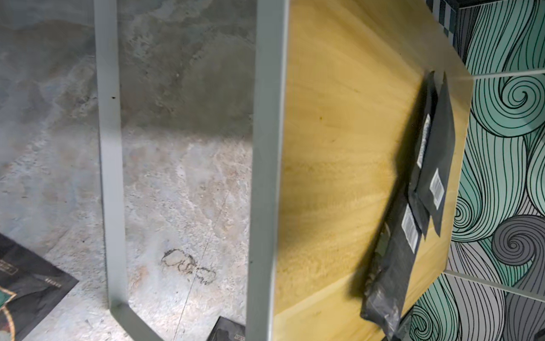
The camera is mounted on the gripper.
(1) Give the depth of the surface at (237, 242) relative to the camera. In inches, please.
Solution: 11 inches
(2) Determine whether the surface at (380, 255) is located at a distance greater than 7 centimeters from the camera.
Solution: yes
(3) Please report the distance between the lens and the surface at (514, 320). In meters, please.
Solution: 0.60 meters
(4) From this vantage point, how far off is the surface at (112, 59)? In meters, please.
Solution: 0.21 meters
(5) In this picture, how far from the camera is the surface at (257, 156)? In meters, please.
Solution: 0.09 meters
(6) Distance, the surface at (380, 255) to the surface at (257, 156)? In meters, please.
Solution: 0.09 meters
